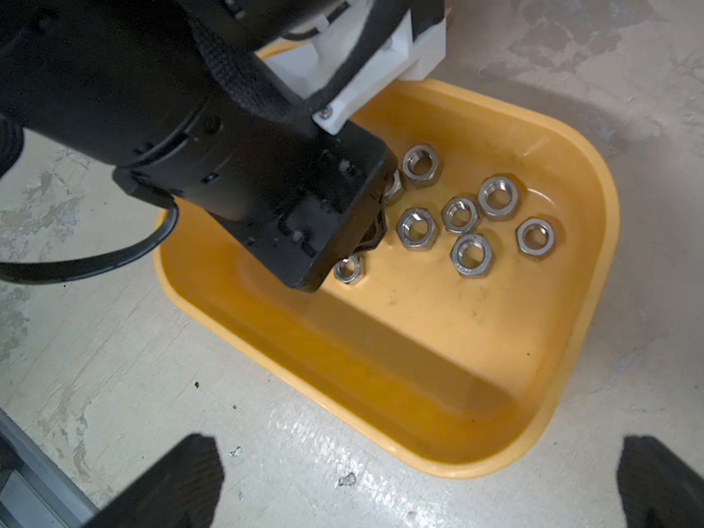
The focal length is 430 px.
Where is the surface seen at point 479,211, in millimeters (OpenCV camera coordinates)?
(82, -31, 262)

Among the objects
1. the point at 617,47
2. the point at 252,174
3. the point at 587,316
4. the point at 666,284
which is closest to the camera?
the point at 252,174

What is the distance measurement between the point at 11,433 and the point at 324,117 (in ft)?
1.267

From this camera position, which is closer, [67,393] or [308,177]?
[308,177]

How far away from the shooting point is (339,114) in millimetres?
164

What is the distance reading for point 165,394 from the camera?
0.345 metres

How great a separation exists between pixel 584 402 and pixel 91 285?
383 millimetres

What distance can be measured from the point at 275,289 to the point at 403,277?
0.307ft

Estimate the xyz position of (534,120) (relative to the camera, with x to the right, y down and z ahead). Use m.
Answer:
(0.090, -0.066, 0.196)

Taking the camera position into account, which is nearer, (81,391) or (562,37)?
(562,37)

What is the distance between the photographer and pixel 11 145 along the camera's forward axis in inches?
5.02

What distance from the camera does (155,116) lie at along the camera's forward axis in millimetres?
119

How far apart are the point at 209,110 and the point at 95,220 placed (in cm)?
33.2

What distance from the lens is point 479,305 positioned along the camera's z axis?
0.255 meters

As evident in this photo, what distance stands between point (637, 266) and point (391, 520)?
0.197m

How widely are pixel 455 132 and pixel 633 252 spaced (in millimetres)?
123

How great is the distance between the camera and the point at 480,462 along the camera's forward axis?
0.606 ft

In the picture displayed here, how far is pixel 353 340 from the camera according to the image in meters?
0.285

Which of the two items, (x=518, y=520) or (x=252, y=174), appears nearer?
(x=252, y=174)

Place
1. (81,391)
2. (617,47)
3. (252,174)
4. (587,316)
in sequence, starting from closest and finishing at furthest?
(252,174) → (587,316) → (617,47) → (81,391)

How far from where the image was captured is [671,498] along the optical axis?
0.246 feet

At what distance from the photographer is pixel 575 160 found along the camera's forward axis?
0.637 ft

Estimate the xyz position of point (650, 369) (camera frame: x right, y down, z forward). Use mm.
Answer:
(162, 53, 215)
